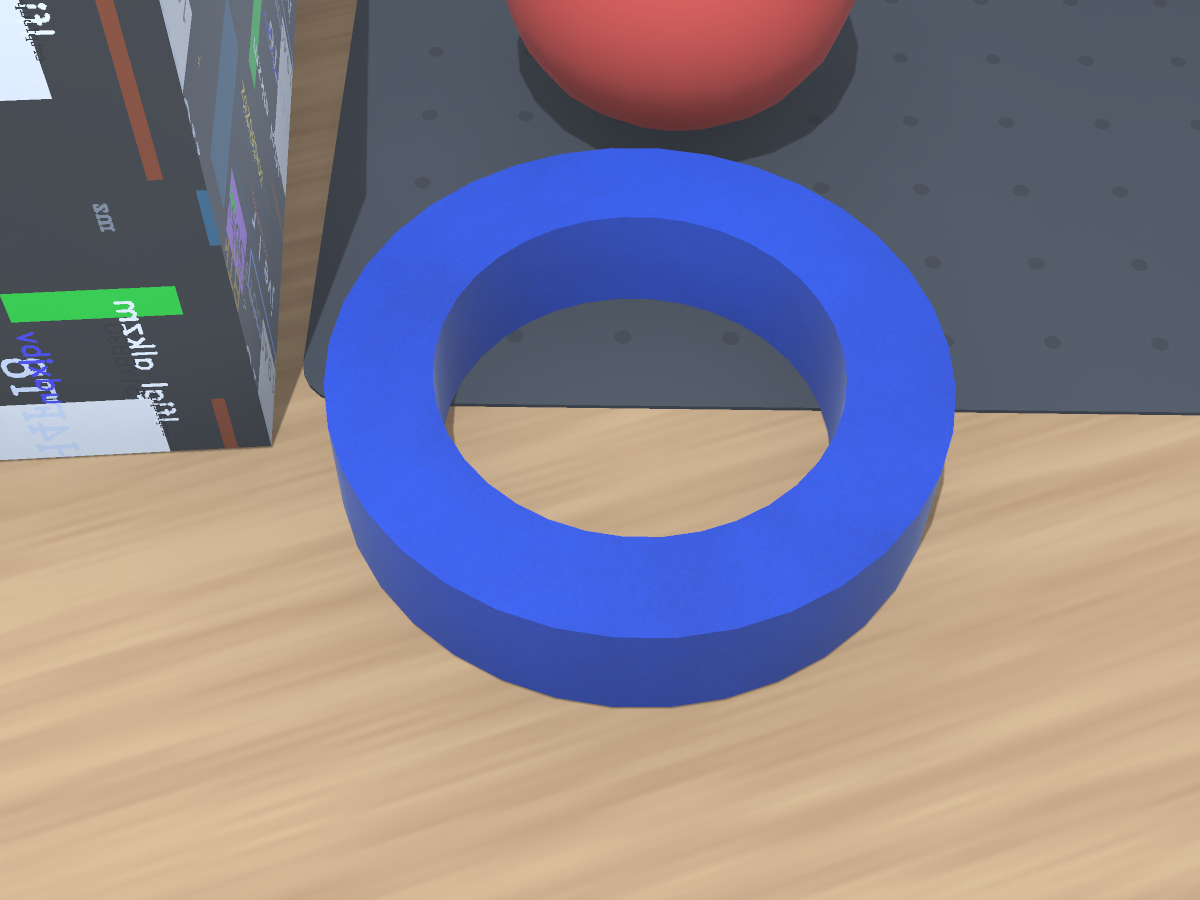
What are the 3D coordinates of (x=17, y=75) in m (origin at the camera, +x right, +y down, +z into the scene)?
(-0.086, -0.055, 0.240)

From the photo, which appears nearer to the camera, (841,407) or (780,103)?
(841,407)

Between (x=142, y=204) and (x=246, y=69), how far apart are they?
5.8 centimetres

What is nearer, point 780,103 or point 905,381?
point 905,381

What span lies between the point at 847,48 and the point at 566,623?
18.7 cm

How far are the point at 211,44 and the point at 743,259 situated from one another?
110 mm

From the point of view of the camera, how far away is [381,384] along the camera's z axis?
0.967ft

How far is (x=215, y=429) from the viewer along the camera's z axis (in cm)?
31.1

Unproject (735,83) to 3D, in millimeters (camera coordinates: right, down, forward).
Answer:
(28, -75, 334)

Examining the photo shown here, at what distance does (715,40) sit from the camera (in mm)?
324

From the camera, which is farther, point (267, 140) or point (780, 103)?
point (780, 103)

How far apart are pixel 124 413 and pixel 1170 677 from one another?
0.648 feet

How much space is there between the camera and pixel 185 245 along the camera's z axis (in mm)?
271

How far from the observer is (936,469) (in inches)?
11.22

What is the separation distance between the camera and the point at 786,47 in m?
0.33

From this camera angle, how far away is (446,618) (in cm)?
28.0

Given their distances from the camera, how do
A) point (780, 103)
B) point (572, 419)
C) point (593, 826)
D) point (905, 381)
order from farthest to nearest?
1. point (780, 103)
2. point (572, 419)
3. point (905, 381)
4. point (593, 826)

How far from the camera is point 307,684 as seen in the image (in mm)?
286

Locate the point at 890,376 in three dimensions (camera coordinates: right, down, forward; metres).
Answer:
(0.053, -0.013, 0.297)

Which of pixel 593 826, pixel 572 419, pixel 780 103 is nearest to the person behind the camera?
pixel 593 826

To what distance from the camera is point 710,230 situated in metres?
0.32

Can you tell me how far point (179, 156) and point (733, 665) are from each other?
0.403ft

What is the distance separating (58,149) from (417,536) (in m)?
0.08
